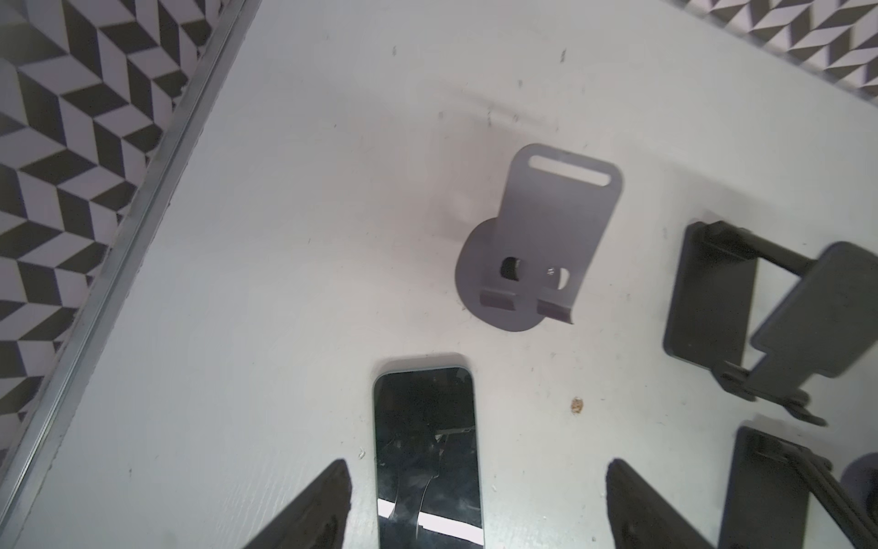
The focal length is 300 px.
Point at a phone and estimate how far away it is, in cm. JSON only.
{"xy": [425, 405], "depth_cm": 24.2}
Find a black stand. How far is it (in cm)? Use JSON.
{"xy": [775, 473], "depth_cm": 27.3}
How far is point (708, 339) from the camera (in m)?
0.284
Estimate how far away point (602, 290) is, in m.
0.274
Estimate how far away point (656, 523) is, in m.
0.070
